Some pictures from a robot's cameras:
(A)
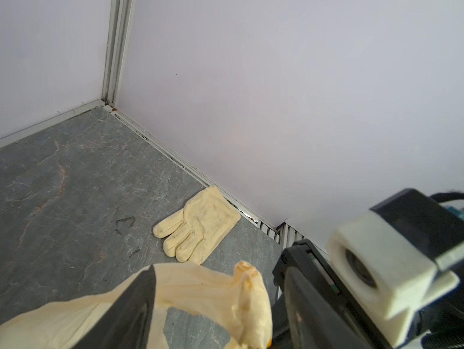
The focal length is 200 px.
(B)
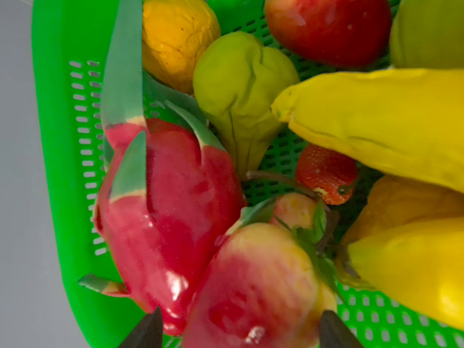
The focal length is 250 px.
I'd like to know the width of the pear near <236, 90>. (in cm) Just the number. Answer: 5.8
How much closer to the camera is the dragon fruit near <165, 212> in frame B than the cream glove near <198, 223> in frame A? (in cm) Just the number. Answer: 40.3
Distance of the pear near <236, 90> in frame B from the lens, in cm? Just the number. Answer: 14.3
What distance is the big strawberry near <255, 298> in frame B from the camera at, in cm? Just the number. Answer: 10.0
